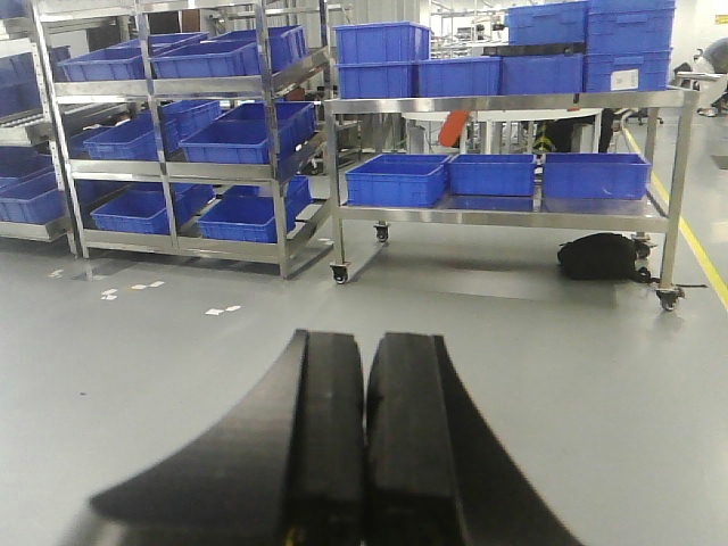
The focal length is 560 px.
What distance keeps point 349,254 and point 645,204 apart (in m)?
1.436

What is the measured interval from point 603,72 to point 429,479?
249.2 centimetres

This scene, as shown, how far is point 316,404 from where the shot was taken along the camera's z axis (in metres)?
0.089

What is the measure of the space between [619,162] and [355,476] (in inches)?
114.05

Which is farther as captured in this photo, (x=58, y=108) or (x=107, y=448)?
(x=58, y=108)

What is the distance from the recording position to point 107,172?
2.939m

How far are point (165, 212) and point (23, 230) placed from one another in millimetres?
845

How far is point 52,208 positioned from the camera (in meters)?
3.140

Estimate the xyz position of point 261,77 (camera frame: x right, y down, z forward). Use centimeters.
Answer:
(-39.0, -74.8, 249.5)

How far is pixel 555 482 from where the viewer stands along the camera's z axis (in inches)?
54.34

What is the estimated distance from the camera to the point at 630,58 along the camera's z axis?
2207mm

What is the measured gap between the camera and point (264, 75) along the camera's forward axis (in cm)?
248.5

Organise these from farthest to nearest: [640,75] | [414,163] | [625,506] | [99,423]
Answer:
[414,163], [640,75], [99,423], [625,506]

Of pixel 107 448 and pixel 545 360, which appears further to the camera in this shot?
pixel 545 360

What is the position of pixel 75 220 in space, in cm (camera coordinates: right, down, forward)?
(-150.3, -15.0, 311.9)

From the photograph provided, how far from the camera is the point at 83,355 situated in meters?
2.105

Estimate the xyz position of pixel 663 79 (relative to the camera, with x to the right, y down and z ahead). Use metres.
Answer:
(1.214, -0.651, 2.195)

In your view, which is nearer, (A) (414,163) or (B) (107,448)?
(B) (107,448)

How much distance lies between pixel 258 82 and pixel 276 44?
0.292 meters

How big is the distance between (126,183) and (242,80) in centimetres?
125.1

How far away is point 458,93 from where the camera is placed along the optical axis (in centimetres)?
232.9

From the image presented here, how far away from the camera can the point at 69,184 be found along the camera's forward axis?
10.019ft

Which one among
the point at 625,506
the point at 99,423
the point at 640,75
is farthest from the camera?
the point at 640,75
